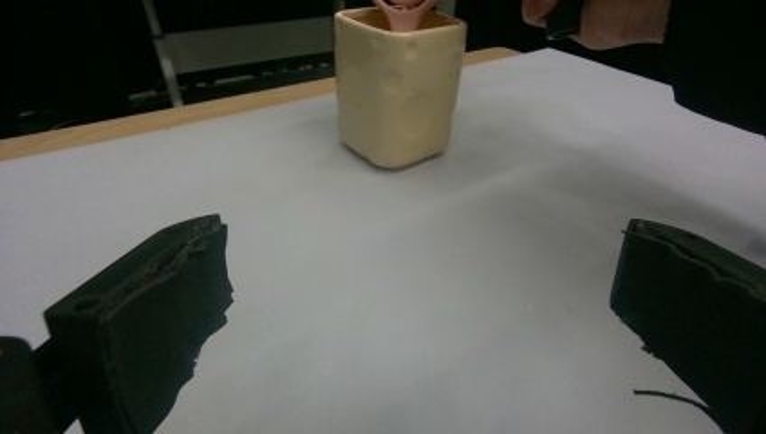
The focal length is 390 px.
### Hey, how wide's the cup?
approx. 3.8 inches

